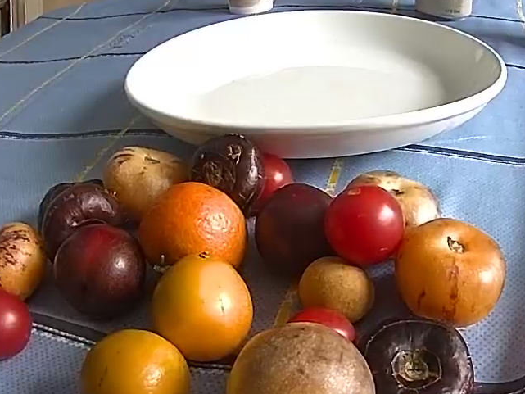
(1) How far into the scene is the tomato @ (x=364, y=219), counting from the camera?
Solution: ~0.186 meters.
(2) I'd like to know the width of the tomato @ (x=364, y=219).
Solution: ~0.030 meters.
